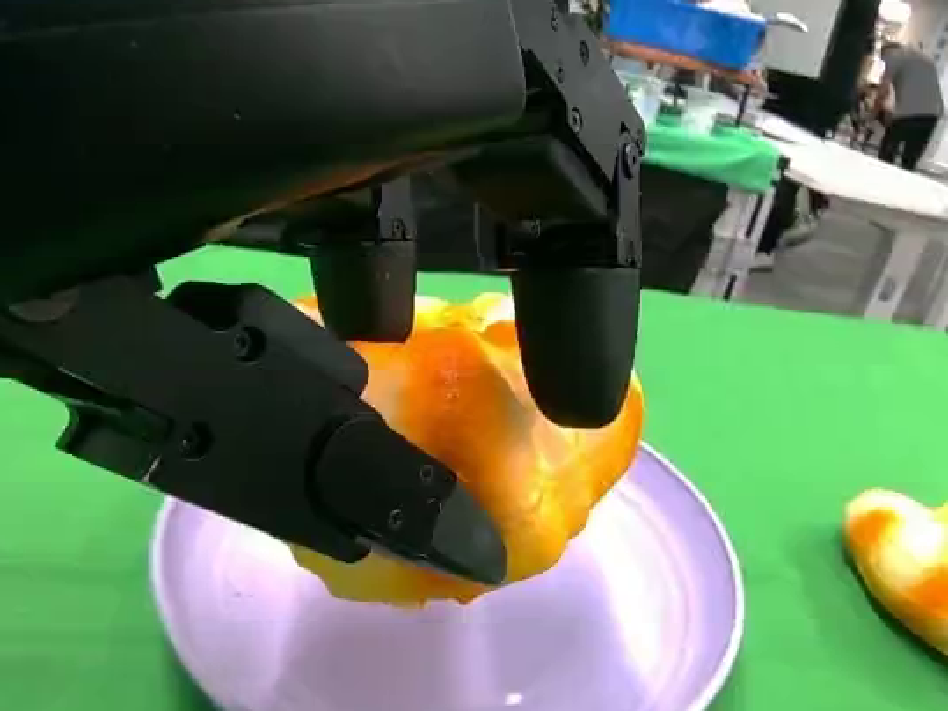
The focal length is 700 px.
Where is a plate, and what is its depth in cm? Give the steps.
Pixel: (618, 643)
Edge pixels: (172, 644), (740, 579)
Size in the image = sqrt((740 - 172)**2 + (644 - 579)**2) = 572 px
Actual size ~ 17.3 cm
Distance from the camera = focal length * actual size / size in the image = 700 * 17.3 / 572 = 21.2 cm
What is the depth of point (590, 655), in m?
0.224
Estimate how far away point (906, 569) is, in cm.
26.1
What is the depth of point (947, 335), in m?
0.641
